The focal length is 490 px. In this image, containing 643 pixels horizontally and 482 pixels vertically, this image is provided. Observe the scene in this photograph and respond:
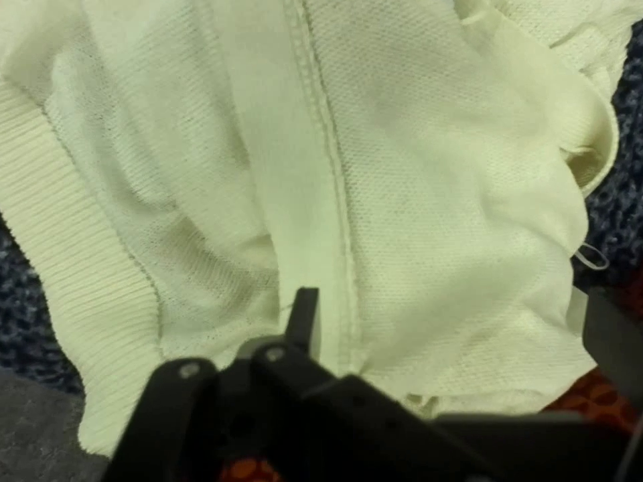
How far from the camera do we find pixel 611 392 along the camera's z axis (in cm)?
23.4

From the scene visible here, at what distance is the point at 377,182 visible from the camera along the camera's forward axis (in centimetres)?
17.3

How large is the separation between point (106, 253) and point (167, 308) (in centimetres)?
3.9

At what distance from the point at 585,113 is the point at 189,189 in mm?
170

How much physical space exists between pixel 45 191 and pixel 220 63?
5.06 inches

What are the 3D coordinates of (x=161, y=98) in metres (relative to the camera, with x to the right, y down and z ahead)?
(-0.059, -0.053, 0.187)

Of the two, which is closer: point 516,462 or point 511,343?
point 516,462

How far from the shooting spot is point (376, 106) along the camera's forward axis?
0.544ft

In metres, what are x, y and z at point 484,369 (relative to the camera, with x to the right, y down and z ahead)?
(0.072, 0.057, 0.213)

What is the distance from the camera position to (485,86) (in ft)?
0.57

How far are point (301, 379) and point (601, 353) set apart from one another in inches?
3.80

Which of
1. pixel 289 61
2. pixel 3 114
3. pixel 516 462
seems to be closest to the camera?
pixel 516 462

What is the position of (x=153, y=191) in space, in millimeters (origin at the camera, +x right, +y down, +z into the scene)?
(-74, -22, 223)

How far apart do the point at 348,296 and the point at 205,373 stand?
79 mm

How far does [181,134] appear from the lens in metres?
0.19

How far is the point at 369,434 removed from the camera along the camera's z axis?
3.28 inches

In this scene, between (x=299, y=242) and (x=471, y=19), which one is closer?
(x=299, y=242)

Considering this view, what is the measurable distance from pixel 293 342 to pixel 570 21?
0.596ft

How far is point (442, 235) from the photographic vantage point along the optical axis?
0.18 m

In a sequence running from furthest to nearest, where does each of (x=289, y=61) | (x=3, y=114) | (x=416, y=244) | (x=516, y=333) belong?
(x=3, y=114) → (x=516, y=333) → (x=416, y=244) → (x=289, y=61)

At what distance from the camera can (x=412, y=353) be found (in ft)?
0.65

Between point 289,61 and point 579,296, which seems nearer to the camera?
point 289,61

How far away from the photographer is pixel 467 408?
227mm
